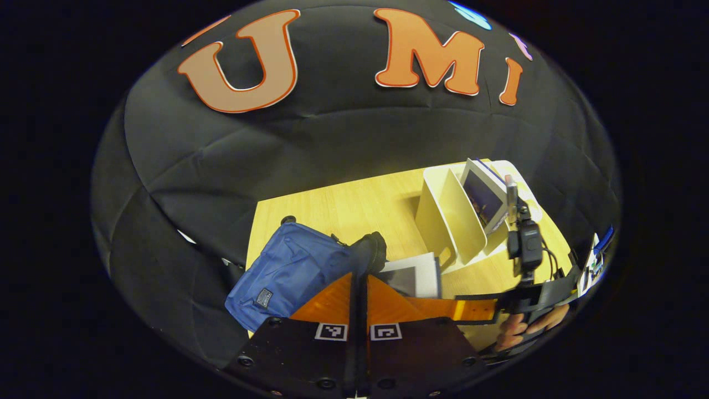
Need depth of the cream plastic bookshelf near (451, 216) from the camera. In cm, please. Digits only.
43.8

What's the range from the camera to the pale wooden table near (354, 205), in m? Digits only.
0.590

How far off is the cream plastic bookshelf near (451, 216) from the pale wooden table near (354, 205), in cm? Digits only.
31.1

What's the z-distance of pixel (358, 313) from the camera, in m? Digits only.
0.086

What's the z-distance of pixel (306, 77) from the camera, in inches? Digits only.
11.2

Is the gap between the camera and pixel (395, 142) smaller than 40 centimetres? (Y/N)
N

